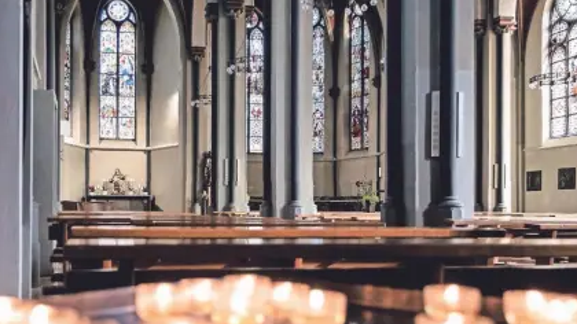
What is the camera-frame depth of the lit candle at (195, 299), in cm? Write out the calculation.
Edges: (177, 283), (216, 283)
Physical size parallel to the image plane ≈ 6.1 cm
Size in the image = 216 - 177 = 39 px
Focal length ≈ 830 px
Distance from the camera = focal length × physical size / size in the image = 830 × 6.1 / 39 = 129.8 cm
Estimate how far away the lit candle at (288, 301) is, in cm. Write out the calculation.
Edges: (272, 289), (310, 289)
Physical size parallel to the image plane ≈ 5.8 cm
Size in the image = 310 - 272 = 38 px
Distance from the camera = focal length × physical size / size in the image = 830 × 5.8 / 38 = 126.7 cm
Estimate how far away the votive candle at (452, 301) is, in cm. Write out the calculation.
Edges: (422, 302), (482, 299)
Physical size parallel to the image plane ≈ 9.3 cm
Size in the image = √((482 - 422)² + (302 - 299)²) = 60 px
Distance from the camera = focal length × physical size / size in the image = 830 × 9.3 / 60 = 128.7 cm
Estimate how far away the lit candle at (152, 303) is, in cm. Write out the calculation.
Edges: (134, 301), (174, 301)
Physical size parallel to the image plane ≈ 6.0 cm
Size in the image = 174 - 134 = 40 px
Distance from the camera = focal length × physical size / size in the image = 830 × 6.0 / 40 = 124.5 cm
